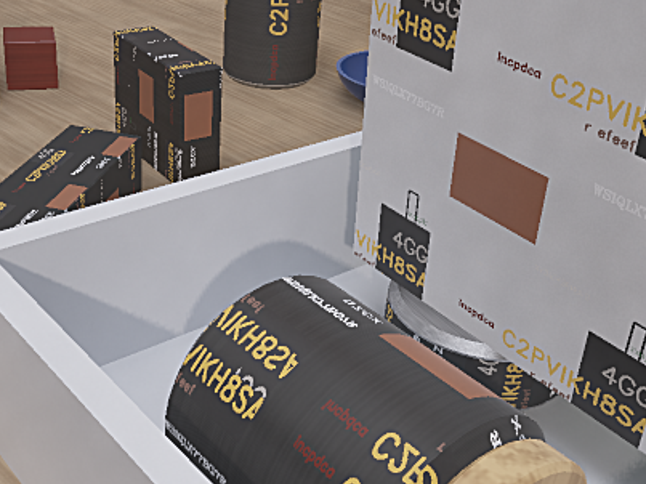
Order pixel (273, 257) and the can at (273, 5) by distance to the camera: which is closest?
pixel (273, 257)
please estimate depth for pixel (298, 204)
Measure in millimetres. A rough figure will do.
roughly 449 mm
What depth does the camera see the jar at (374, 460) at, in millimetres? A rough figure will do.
roughly 260 mm
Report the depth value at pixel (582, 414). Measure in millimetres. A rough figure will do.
roughly 411 mm
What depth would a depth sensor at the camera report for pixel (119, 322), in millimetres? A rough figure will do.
roughly 405 mm
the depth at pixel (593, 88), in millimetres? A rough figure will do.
roughly 307 mm
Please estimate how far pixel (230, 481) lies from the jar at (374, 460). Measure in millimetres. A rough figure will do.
roughly 54 mm
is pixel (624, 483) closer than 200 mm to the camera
no
